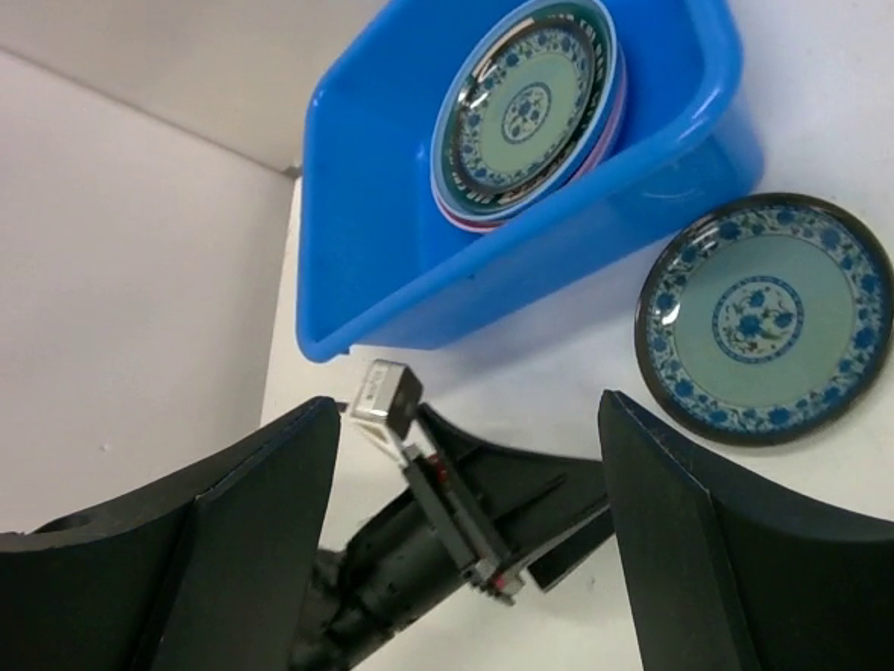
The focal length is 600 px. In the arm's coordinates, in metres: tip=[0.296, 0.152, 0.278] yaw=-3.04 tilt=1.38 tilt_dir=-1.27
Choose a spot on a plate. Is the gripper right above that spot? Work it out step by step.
Plate: pixel (767, 318)
Where the gripper would land: (822, 501)
Offset right in the picture ~ -0.005 m
Offset up in the picture ~ 0.104 m
Picture right, in the arm's axes = (cos(yaw), sin(yaw)) = (cos(-3.04), sin(-3.04)) = (-0.995, -0.101)
Picture up, in the arm's axes = (-sin(yaw), cos(yaw)) = (0.101, -0.995)
Move = offset right * picture right + offset up * picture up = -0.005 * (-0.995, -0.101) + 0.104 * (0.101, -0.995) = (0.015, -0.103) m
Goal = tip + move = (0.296, 0.152) + (0.015, -0.103) = (0.311, 0.049) m
Length of the move = sqrt(0.015**2 + (-0.103)**2) = 0.104 m
Lined up (within 0.02 m)? 0.104 >= 0.02, so no
